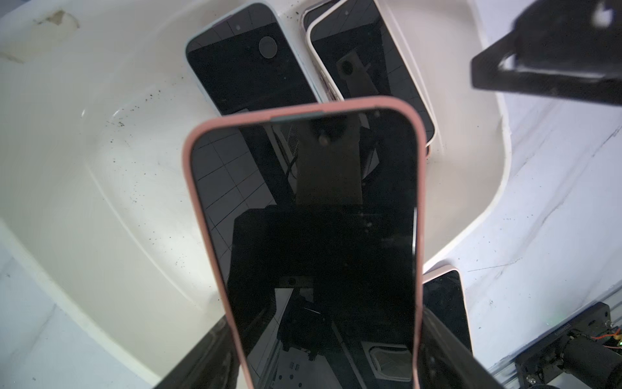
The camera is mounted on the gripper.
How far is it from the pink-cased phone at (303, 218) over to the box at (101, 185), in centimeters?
approximately 22.3 cm
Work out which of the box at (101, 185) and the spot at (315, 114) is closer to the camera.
the spot at (315, 114)
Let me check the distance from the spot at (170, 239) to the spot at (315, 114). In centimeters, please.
approximately 21.5 cm
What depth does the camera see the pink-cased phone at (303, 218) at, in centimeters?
approximately 7.9 cm
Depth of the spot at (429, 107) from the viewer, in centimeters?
approximately 22.6 cm
